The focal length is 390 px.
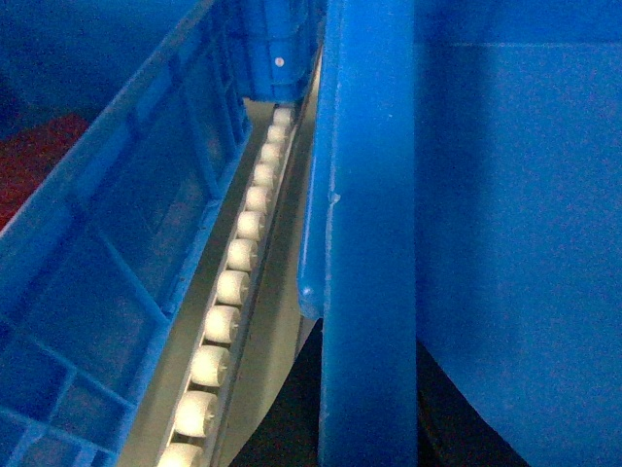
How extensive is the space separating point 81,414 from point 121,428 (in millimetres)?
42

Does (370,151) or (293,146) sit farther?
(293,146)

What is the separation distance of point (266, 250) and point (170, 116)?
153 millimetres

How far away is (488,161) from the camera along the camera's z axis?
0.805 ft

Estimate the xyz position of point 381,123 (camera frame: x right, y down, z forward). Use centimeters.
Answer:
(1.2, -2.4, 7.9)

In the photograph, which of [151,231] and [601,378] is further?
[151,231]

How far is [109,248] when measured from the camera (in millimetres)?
234

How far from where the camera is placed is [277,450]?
6.5cm

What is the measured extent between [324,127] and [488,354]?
17.8 cm

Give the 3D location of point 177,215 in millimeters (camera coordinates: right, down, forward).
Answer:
(-115, -22, 320)

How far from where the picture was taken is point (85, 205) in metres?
0.20

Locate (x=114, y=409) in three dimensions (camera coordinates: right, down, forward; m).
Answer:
(-0.135, 0.109, 0.258)

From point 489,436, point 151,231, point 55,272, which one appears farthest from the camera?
point 151,231

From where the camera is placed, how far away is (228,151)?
41.2 centimetres

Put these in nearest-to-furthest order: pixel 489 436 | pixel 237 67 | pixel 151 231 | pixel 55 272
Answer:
pixel 489 436, pixel 55 272, pixel 151 231, pixel 237 67

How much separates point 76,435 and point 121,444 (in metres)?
0.04

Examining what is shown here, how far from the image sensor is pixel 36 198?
0.17 meters

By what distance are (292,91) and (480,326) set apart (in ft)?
1.23

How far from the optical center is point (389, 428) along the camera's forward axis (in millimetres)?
61

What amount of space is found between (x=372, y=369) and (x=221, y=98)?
36.3 cm

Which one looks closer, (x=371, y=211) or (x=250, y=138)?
(x=371, y=211)

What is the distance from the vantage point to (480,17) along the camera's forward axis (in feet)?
0.85

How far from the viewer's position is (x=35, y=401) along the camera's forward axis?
0.19 m
